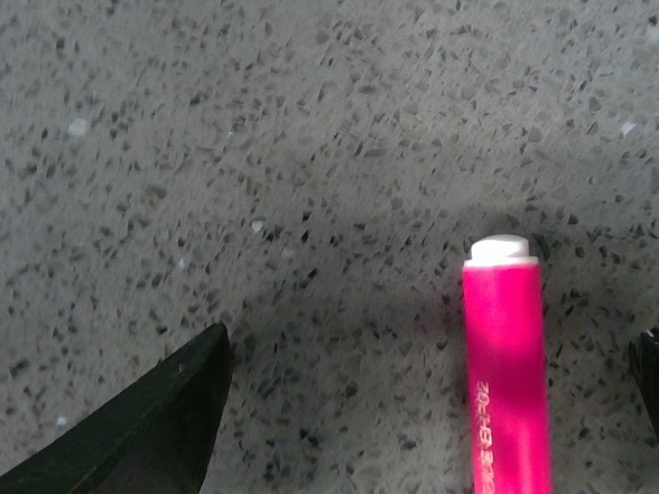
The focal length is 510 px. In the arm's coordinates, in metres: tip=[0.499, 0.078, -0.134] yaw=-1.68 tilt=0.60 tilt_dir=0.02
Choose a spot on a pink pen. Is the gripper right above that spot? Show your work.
Pink pen: at (508, 371)
Going straight down, the gripper lands at: (423, 320)
Error right in the image ~ 0.015 m
Error up in the image ~ -0.008 m
Image right, in the arm's axes = (cos(yaw), sin(yaw)) = (cos(-1.68), sin(-1.68)) = (-0.109, -0.994)
Image up, in the arm's axes = (-sin(yaw), cos(yaw)) = (0.994, -0.109)
Move = error right * image right + error up * image up = 0.015 * (-0.109, -0.994) + (-0.008) * (0.994, -0.109) = (-0.010, -0.014) m
New position = tip + move = (0.499, 0.078) + (-0.010, -0.014) = (0.489, 0.064) m
Distance to move = sqrt((-0.010)**2 + (-0.014)**2) = 0.017 m
Lined up (within 0.02 m)? 0.017 < 0.02, so yes
